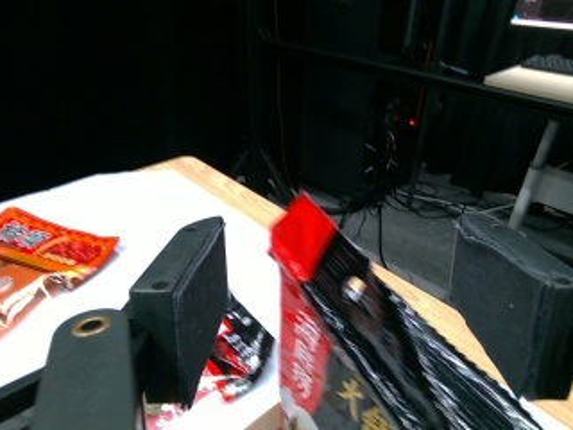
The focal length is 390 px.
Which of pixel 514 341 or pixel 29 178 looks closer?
pixel 514 341

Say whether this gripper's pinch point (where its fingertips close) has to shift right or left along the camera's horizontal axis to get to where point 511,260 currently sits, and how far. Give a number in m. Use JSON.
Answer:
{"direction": "right", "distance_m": 0.030}

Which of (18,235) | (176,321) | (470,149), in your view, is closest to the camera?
(176,321)

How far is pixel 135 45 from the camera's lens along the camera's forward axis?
1.280 metres

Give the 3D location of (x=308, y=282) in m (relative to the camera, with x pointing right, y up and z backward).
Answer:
(0.010, -0.029, -0.170)

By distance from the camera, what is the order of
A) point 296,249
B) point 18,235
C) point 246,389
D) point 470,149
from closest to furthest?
point 296,249
point 246,389
point 18,235
point 470,149

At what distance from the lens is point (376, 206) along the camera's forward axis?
191.0 cm

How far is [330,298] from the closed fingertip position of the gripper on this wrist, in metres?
0.053

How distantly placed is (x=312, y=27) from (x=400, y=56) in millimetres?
573

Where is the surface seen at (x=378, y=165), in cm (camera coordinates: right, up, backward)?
(46.3, 24.6, -193.0)

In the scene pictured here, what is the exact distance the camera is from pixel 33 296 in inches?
16.44

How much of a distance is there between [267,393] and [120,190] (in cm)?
43.1

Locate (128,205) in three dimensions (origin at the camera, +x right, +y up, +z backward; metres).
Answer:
(-0.238, 0.015, -0.599)

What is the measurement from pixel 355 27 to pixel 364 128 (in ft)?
1.293

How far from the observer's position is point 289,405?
0.777 ft

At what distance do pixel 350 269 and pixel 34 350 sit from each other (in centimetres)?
35.6

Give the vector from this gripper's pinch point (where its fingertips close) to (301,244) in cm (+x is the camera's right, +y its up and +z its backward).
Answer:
(-0.7, -0.7, -7.2)

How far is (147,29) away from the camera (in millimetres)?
1286

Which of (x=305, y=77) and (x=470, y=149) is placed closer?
(x=305, y=77)

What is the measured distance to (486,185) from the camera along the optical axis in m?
1.996

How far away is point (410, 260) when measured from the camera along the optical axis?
157.5 centimetres

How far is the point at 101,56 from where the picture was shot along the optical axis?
1.219m

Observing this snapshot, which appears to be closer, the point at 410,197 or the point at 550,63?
the point at 550,63

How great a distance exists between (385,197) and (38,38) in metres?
1.540

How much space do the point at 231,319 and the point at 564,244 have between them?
70.78 inches

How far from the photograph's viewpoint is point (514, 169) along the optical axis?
1.861 metres

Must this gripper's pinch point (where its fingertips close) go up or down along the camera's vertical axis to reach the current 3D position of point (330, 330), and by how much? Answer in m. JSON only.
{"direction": "down", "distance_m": 0.038}
